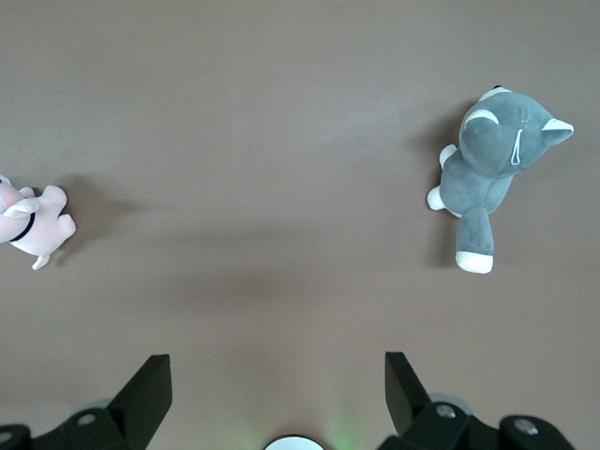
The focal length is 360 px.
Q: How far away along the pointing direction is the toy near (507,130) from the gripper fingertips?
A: approx. 31.7 centimeters
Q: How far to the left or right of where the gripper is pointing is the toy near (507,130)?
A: 27.9 centimeters to the right
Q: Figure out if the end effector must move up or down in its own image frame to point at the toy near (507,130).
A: up
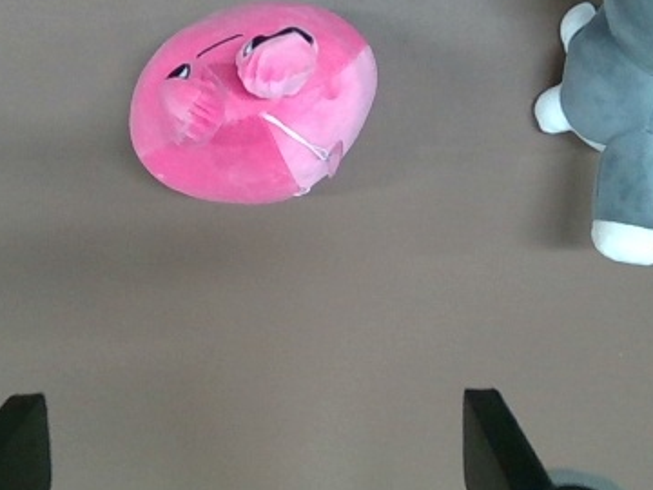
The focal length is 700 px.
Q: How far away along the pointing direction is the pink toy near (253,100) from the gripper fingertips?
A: approx. 29.8 centimeters
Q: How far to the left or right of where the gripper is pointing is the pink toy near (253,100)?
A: 1.9 centimeters to the left
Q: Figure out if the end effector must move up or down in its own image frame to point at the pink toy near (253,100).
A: up
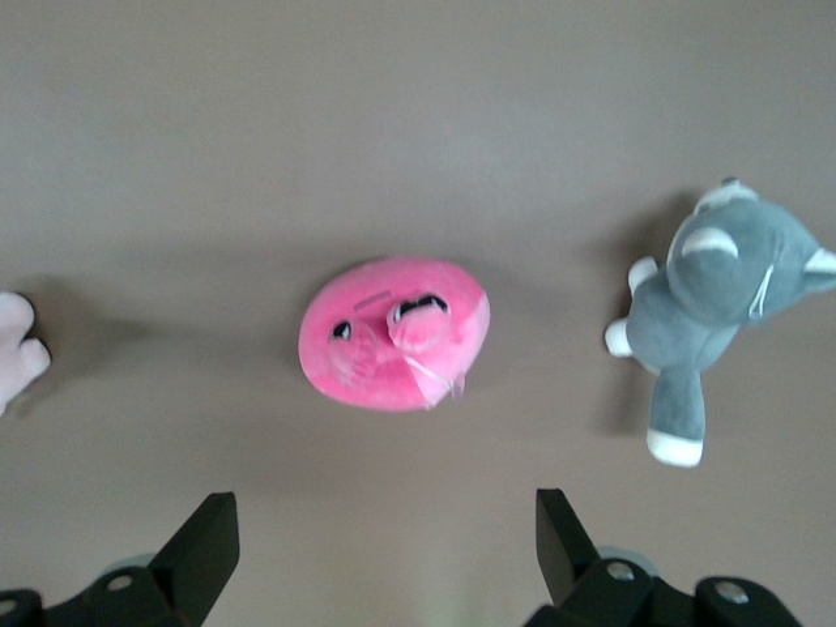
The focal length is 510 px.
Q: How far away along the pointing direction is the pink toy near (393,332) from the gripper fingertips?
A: approx. 22.6 centimeters
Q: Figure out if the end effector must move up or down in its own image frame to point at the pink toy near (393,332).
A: up
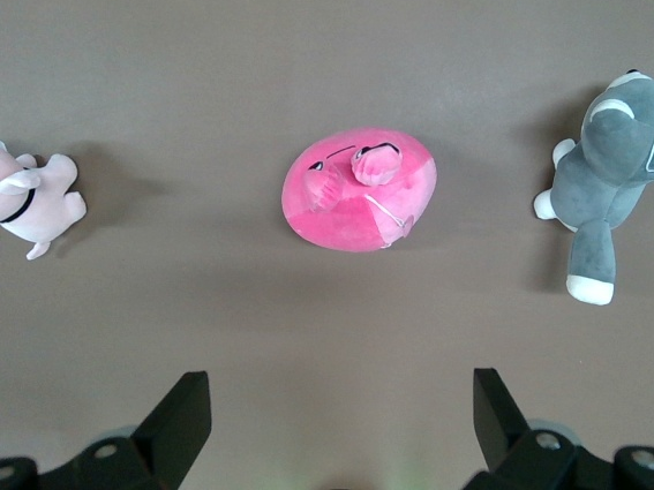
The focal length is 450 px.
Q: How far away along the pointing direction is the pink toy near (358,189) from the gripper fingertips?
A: approx. 31.3 centimeters
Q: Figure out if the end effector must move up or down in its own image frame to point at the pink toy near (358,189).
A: up
